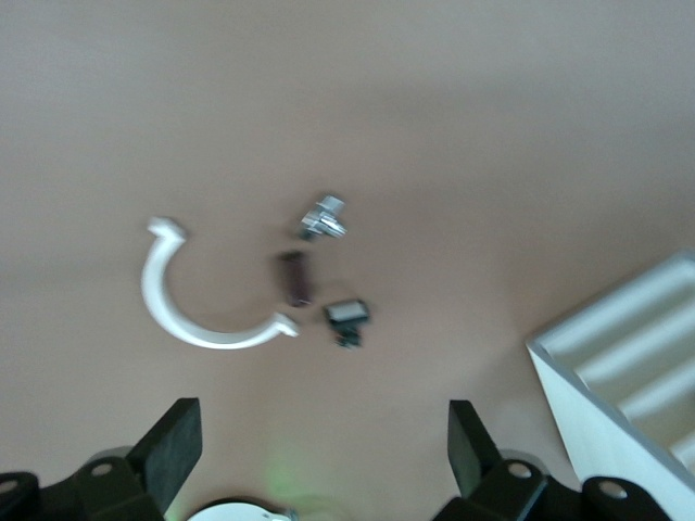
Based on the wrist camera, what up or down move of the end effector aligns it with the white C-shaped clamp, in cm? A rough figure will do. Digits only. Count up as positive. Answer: 7
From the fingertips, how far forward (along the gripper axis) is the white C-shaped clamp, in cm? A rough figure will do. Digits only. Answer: 27
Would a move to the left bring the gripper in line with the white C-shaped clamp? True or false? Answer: true
